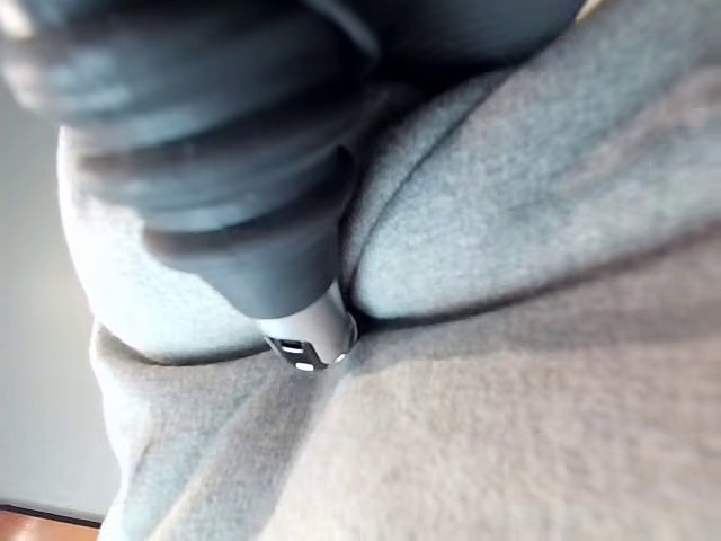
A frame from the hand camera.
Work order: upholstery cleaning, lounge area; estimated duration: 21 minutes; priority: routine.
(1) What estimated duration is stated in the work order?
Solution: The stated estimated duration is 21 minutes.
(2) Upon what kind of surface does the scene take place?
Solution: The scene takes place on grey fabric upholstery, apparently that of a sofa.
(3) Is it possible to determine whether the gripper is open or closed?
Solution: No, it is not clear.
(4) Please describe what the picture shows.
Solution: The picture shows a dark, ribbed object with a pale tip pointing into the seam between grey upholstered cushions.
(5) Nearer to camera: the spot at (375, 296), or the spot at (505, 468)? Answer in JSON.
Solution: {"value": "spot at (505, 468)"}
